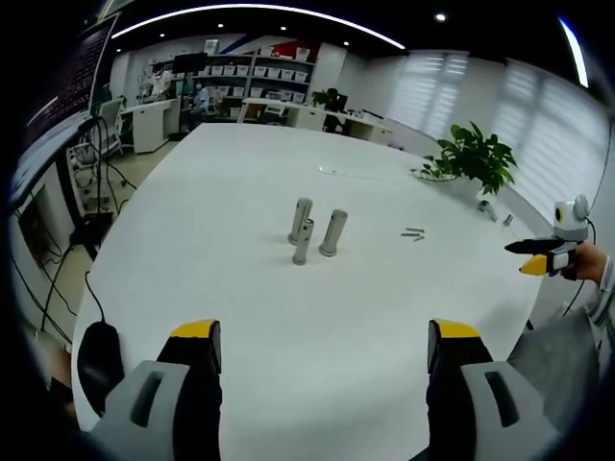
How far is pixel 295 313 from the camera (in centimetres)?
20.1

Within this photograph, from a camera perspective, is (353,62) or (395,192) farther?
(353,62)

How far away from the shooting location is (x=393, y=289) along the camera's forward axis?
25.9cm

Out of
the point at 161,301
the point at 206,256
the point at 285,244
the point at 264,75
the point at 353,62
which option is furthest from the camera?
the point at 353,62

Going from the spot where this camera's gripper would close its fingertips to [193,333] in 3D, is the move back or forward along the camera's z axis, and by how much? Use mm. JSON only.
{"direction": "back", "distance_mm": 36}

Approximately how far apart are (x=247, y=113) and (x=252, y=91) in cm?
56.8

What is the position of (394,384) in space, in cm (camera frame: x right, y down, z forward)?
(7.4, 15.1, 15.5)

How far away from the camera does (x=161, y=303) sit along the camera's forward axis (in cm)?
15.9

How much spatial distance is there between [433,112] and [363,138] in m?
1.292

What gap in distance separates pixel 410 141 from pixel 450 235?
324.7 cm

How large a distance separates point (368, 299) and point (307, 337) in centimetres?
9.3

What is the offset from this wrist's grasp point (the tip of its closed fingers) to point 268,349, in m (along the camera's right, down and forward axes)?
(-0.052, 0.048, 0.048)

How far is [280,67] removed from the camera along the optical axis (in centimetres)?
346.5

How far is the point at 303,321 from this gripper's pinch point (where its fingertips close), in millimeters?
89

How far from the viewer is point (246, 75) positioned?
11.017 ft

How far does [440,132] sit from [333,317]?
128.61 inches

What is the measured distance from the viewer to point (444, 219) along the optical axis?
501 millimetres

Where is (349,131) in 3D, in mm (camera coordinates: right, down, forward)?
(526, -1953, 3452)

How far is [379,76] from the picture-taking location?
11.533 feet

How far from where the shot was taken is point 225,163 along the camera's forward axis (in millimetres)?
441

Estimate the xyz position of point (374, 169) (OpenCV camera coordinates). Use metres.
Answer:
(0.185, -0.228, 0.668)

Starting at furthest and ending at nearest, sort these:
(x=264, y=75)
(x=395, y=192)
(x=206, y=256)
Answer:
(x=264, y=75)
(x=395, y=192)
(x=206, y=256)

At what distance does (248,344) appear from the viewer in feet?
0.530

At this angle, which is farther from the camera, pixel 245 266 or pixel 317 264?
pixel 317 264

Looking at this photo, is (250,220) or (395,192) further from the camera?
(395,192)

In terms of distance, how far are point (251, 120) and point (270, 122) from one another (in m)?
0.531

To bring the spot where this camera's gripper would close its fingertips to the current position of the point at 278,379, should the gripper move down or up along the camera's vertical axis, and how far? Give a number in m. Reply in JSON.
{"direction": "down", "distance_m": 0.068}
